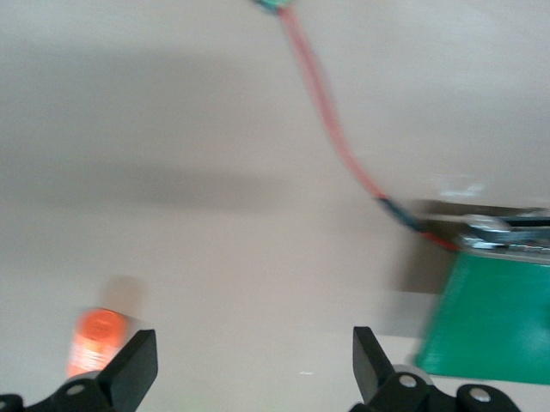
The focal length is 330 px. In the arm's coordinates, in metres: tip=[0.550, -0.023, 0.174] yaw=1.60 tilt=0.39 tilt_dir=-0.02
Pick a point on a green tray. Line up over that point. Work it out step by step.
Green tray: pixel (490, 330)
Spot straight below the gripper: (269, 187)
Error right in the image: about 0.211 m
Error up in the image: about -0.121 m
Image right, in the arm's axes = (cos(yaw), sin(yaw)) = (cos(1.60), sin(1.60)) = (-0.029, 1.000)
Image up, in the arm's axes = (-sin(yaw), cos(yaw)) = (-1.000, -0.029)
Move = error right * image right + error up * image up = 0.211 * (-0.029, 1.000) + (-0.121) * (-1.000, -0.029) = (0.115, 0.215) m
Target = tip + move = (0.550, -0.023) + (0.115, 0.215) = (0.665, 0.192) m
Distance to move = sqrt(0.115^2 + 0.215^2) = 0.244 m
Already lined up (within 0.02 m)? 0.244 >= 0.02, so no
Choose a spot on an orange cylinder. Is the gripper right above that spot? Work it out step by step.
Orange cylinder: pixel (100, 332)
Spot straight below the gripper: (269, 187)
Error right in the image: about -0.194 m
Error up in the image: about -0.160 m
Image right, in the arm's axes = (cos(yaw), sin(yaw)) = (cos(1.60), sin(1.60)) = (-0.029, 1.000)
Image up, in the arm's axes = (-sin(yaw), cos(yaw)) = (-1.000, -0.029)
Move = error right * image right + error up * image up = -0.194 * (-0.029, 1.000) + (-0.160) * (-1.000, -0.029) = (0.166, -0.189) m
Target = tip + move = (0.550, -0.023) + (0.166, -0.189) = (0.716, -0.212) m
Distance to move = sqrt(0.166^2 + (-0.189)^2) = 0.252 m
Lined up (within 0.02 m)? 0.252 >= 0.02, so no
